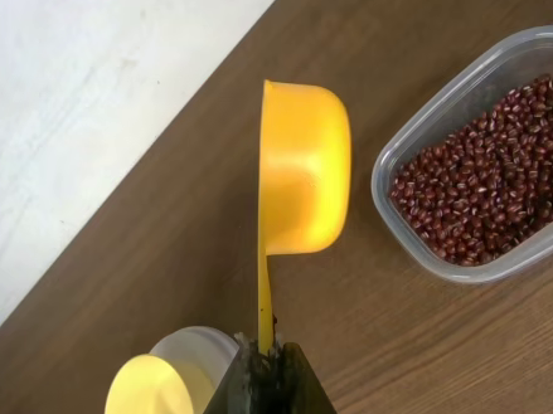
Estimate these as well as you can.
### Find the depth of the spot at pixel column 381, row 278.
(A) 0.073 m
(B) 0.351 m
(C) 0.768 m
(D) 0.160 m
(B)

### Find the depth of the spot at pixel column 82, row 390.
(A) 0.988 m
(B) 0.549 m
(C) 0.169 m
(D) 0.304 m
(B)

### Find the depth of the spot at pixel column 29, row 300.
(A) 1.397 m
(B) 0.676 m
(B)

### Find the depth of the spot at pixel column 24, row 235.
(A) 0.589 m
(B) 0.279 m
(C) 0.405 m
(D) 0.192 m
(A)

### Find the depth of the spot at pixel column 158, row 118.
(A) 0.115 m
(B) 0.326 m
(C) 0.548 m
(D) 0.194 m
(C)

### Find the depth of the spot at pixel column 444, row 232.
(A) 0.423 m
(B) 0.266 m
(B)

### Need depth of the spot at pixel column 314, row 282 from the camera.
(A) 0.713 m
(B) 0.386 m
(B)

